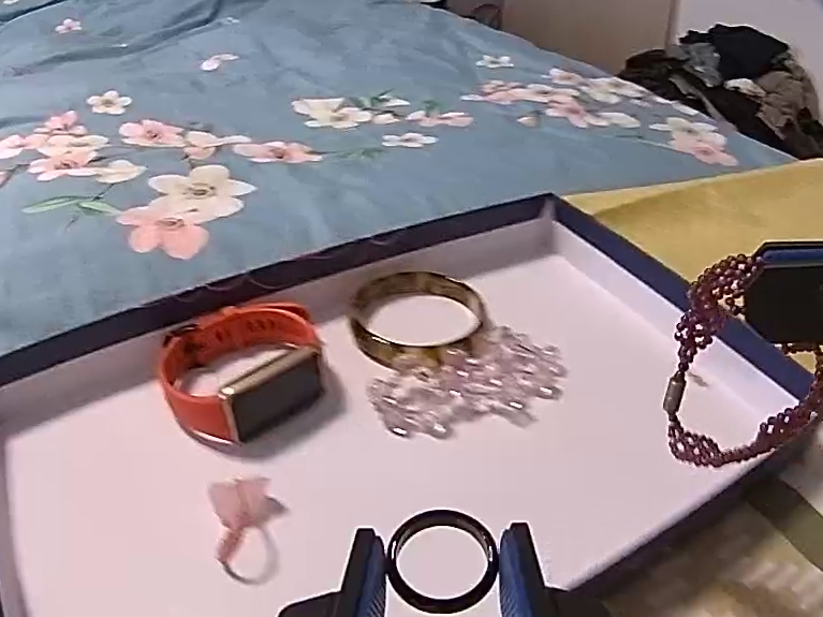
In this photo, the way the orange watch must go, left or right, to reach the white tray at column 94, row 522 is left.
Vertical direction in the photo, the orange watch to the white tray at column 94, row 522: down.
